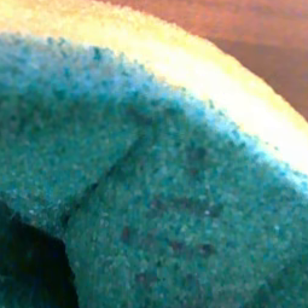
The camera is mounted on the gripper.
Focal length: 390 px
depth from camera for the sponge located at x=121, y=180
Round it.
roughly 6 centimetres

how far away is point x=31, y=158 from the camera in this shot
Round it.
roughly 6 centimetres

For this image, determine the depth of point x=273, y=283. Round it.
roughly 7 centimetres

Estimate how far from the lens point x=183, y=25 is. Round it.
roughly 40 centimetres

Length of the straight line joining point x=167, y=245 and point x=258, y=59? Round it.
roughly 37 centimetres

Measure how far the sponge located at x=121, y=180 and point x=273, y=283 are from each other. Round it.
roughly 3 centimetres

Which is nearer in depth, point x=258, y=59 or point x=251, y=258?
point x=251, y=258

How far into the scene is point x=100, y=230, counting from the camera? Round it.
roughly 6 centimetres

